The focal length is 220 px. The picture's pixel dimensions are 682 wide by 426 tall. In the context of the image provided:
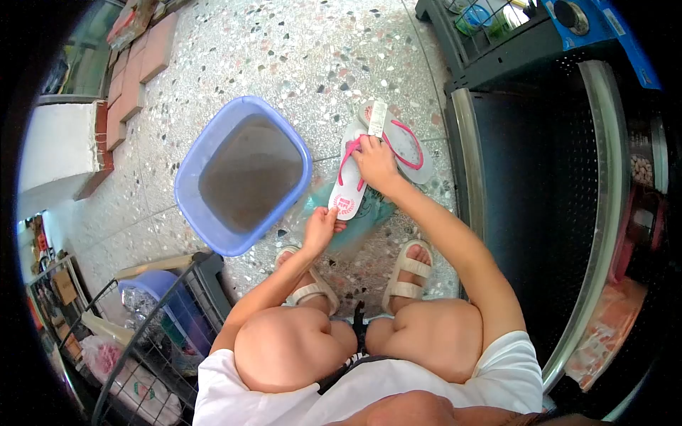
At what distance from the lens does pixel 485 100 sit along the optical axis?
1.266 feet

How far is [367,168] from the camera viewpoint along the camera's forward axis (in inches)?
17.30

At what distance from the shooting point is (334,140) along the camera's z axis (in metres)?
0.54

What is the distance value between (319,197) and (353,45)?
441 millimetres

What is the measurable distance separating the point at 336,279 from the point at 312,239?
241 millimetres

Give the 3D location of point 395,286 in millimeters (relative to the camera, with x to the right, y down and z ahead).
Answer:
(122, 194, 573)

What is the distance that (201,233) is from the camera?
47.3 centimetres

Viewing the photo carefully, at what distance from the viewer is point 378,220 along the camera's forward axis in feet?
1.78

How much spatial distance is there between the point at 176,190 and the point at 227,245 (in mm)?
206

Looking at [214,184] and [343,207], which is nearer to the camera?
[343,207]

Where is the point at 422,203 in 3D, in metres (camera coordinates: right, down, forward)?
(0.126, -0.023, 0.372)

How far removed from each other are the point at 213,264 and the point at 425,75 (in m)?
0.83

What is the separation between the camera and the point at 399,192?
1.314 ft

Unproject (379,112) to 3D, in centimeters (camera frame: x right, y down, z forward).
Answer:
(6.9, -25.5, 48.9)

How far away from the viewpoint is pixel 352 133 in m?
0.51

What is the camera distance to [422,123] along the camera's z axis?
525mm

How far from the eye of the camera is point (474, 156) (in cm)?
40.7

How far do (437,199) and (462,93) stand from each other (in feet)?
0.98

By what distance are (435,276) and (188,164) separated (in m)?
0.79
